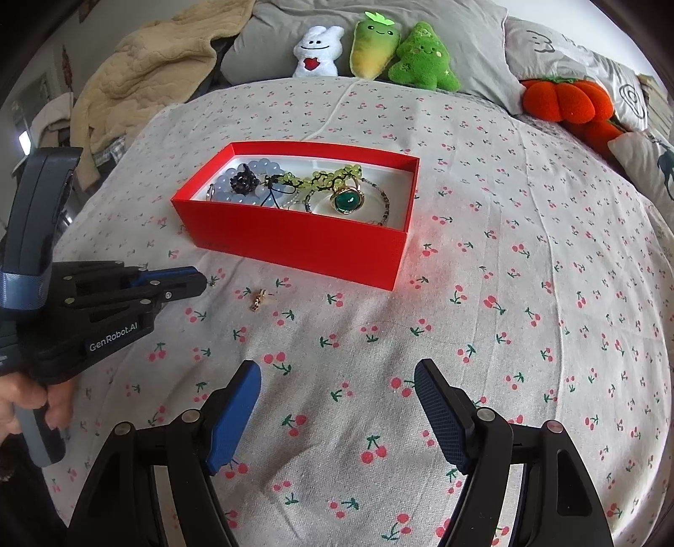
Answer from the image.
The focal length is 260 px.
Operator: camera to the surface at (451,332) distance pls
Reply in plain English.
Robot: Roughly 15.2 cm from the viewpoint.
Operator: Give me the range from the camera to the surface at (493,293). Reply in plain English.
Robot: Roughly 16.8 cm.
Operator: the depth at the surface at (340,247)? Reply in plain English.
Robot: I'd say 15.6 cm.
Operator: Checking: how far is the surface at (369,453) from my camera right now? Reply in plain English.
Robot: Somewhere near 11.5 cm.
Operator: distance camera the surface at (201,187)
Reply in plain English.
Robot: Roughly 18.8 cm.
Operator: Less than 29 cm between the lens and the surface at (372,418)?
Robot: Yes
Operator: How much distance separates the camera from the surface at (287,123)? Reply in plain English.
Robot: It's roughly 33.2 cm from the lens.
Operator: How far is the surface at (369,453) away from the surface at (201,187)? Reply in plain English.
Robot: Just about 23.2 cm.
